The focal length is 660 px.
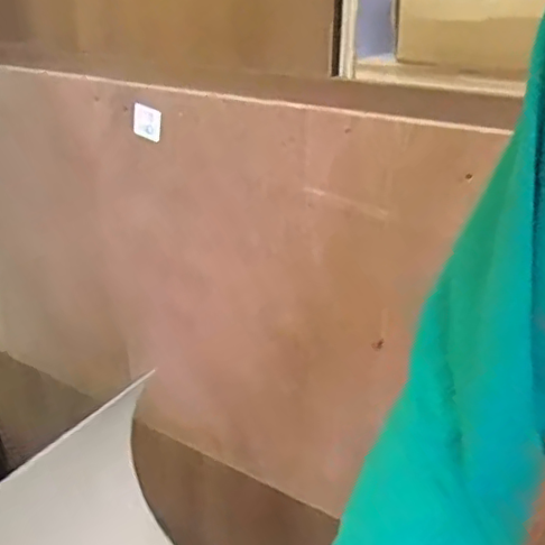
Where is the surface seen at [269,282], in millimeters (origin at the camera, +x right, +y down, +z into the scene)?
(-4, 12, 858)

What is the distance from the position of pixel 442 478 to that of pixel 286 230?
0.475 metres

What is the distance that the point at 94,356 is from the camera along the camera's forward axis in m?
1.077

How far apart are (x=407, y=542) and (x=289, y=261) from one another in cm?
48.7

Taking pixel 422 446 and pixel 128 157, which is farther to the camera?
pixel 128 157

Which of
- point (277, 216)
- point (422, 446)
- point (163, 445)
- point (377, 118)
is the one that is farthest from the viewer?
point (163, 445)

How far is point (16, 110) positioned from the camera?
0.955m

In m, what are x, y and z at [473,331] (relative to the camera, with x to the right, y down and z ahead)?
(0.105, 0.031, 0.349)

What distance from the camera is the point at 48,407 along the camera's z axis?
1.513 metres

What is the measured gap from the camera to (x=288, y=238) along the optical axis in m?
0.830

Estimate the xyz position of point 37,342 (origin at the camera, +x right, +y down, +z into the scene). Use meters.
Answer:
(-0.394, 0.117, 1.099)

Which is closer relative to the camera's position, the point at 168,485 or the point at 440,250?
the point at 440,250

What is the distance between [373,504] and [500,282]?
17.4 cm

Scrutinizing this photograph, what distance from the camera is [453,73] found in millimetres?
642

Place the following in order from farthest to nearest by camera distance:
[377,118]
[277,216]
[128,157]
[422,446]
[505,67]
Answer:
[128,157] → [277,216] → [377,118] → [505,67] → [422,446]

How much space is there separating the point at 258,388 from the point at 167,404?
0.459 ft

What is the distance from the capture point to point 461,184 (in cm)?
66.9

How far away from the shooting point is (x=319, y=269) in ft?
2.808

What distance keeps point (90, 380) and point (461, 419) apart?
33.17 inches

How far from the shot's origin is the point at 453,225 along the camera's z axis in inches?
27.36

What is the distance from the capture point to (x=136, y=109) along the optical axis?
0.862m

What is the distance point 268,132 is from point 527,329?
484mm
